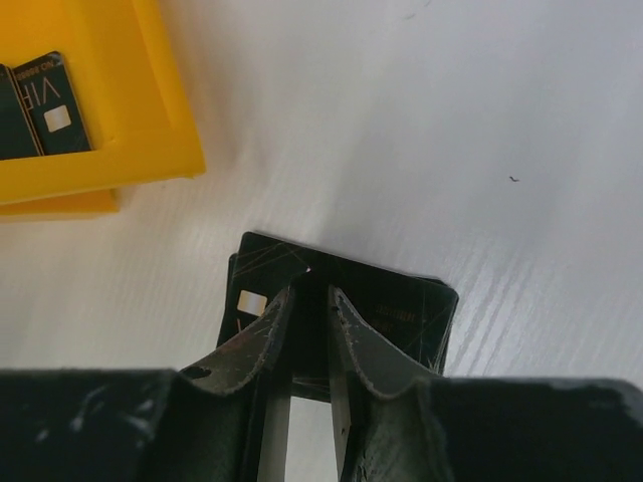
1. depth of pixel [415, 165]
Measure in centimetres.
14.8
2. What's the range from the camera to pixel [332, 452]? Measure in centimetres.
16.3
3. How far does the camera sit from pixel [488, 55]? Measure in centimetres.
14.1
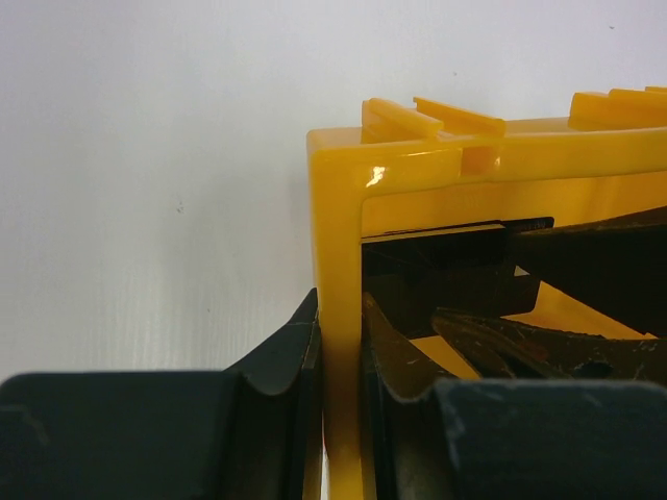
4. depth of pixel [350, 104]
Measure in centimetres.
24.7
5. What's the range from the camera to pixel [55, 194]? Measure in centimetres.
20.5
6. How far does the camera sit from pixel [493, 326]? Measure in centimetres.
14.4
